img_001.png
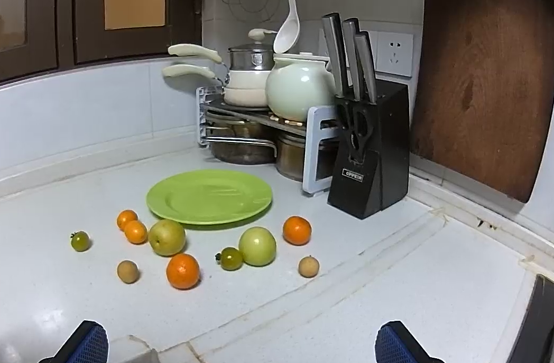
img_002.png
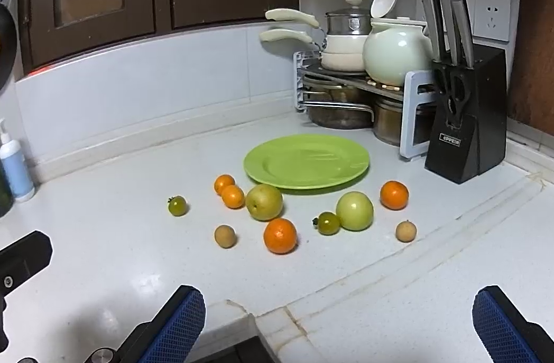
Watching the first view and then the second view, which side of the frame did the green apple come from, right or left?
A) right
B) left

B)

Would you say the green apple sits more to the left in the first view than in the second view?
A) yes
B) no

A)

